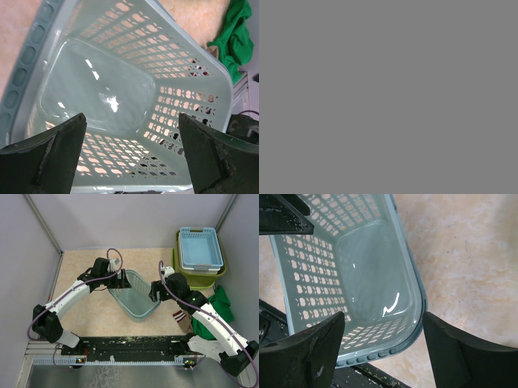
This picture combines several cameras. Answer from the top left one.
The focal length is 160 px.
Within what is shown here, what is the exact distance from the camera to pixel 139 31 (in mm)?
200

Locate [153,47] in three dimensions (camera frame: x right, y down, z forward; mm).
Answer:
(33, -74, 235)

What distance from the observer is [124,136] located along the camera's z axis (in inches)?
14.18

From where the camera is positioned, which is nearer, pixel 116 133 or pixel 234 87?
pixel 116 133

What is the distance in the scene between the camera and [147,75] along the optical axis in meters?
0.37

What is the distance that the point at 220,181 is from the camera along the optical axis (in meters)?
0.08

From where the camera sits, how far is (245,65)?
0.65 m

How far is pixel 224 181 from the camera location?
0.242ft

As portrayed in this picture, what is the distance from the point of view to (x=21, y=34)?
0.23m

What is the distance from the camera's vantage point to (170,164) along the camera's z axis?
28.1cm

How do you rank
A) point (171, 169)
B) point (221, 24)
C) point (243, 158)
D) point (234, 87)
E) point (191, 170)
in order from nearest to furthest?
1. point (243, 158)
2. point (191, 170)
3. point (171, 169)
4. point (221, 24)
5. point (234, 87)

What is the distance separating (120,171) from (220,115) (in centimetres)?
18.9

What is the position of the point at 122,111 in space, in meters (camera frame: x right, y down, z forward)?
(-0.019, 0.031, 0.352)

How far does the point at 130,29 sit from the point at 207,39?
37.9cm

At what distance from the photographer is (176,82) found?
33.1cm

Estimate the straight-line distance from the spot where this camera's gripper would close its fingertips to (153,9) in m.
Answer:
0.10

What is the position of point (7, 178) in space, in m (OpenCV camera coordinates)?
(-0.048, 0.031, 0.060)

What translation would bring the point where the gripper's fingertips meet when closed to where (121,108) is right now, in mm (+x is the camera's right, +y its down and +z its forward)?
(-23, 6, 200)

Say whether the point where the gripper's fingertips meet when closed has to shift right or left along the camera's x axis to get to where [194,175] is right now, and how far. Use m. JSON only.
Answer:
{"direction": "right", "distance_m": 0.044}

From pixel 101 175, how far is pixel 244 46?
614 millimetres

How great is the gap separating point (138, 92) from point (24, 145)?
30.2 centimetres

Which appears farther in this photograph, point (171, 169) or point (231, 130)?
point (231, 130)

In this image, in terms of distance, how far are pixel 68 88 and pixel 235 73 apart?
0.59m

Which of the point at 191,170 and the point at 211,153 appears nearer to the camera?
the point at 211,153

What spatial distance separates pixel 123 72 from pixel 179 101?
0.435 ft

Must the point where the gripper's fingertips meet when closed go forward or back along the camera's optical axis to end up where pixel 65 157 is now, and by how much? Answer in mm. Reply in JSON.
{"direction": "back", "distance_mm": 44}

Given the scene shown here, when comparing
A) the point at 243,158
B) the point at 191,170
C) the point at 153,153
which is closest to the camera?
the point at 243,158
